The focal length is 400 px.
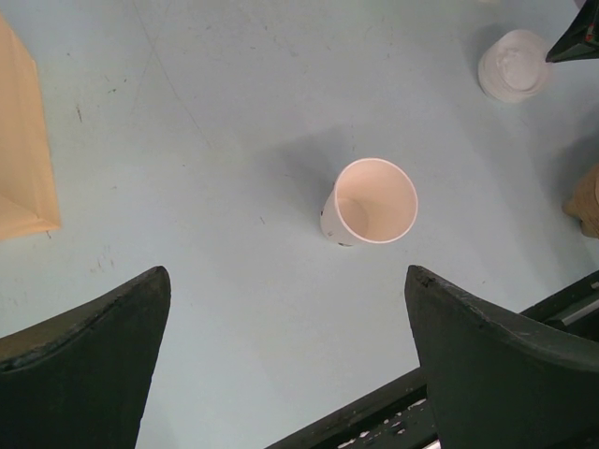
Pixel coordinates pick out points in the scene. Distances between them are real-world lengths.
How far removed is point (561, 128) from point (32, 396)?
28.31 inches

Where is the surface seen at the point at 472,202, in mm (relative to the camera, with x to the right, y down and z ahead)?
(235, -30, 552)

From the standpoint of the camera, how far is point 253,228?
0.48 metres

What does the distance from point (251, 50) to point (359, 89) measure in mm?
155

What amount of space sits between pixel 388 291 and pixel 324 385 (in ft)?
0.45

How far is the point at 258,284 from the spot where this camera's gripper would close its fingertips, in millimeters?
330

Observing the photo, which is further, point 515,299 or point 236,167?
point 515,299

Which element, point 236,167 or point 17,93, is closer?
point 17,93

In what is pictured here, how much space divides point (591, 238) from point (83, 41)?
0.73 meters

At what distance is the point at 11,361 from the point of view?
2.55 inches

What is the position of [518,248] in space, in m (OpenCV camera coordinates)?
(0.298, 0.033, 0.553)

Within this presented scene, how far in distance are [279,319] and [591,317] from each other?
42.5 cm

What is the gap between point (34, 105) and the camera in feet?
1.42

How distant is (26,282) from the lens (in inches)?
16.58

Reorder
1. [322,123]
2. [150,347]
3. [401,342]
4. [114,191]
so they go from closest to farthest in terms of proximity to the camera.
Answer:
1. [150,347]
2. [114,191]
3. [401,342]
4. [322,123]

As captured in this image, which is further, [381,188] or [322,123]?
[322,123]

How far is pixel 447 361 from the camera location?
0.11 meters

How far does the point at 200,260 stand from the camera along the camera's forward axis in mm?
463

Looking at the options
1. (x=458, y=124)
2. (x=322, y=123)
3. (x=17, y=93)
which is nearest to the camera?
(x=17, y=93)

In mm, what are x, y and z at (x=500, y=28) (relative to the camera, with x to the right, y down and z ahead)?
(311, -304, 625)

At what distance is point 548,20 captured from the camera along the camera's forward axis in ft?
2.13

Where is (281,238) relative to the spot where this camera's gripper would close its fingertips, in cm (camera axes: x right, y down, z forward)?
(-1.8, -0.2, 33.9)

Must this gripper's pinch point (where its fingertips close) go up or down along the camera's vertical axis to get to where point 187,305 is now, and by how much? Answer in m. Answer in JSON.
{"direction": "down", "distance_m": 0.073}

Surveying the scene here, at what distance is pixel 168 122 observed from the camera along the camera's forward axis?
48.8 cm

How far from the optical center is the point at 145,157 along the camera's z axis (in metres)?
0.47

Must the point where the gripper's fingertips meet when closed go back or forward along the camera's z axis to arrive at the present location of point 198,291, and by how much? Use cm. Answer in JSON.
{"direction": "forward", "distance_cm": 30.7}

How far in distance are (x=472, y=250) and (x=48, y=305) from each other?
515 mm
